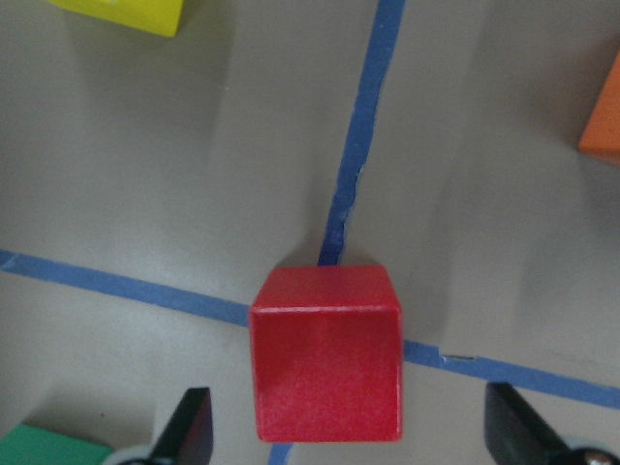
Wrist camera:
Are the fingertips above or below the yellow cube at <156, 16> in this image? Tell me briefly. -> The fingertips appear below the yellow cube at <156, 16> in the image.
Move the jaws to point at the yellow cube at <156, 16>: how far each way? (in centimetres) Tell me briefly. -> Translate 6.7 cm to the left and 13.4 cm up.
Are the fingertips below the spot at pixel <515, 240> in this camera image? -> Yes.
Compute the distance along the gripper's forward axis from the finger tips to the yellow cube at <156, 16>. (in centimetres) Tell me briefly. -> 0.9 cm more.
